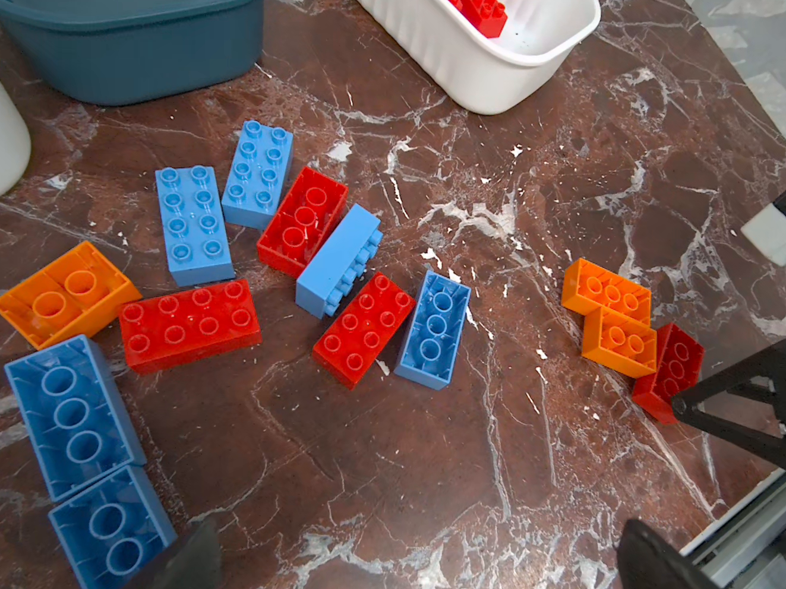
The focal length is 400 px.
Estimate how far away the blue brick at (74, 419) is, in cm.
18.1
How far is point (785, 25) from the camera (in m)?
0.52
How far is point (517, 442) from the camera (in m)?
0.26
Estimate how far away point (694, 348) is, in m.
0.30
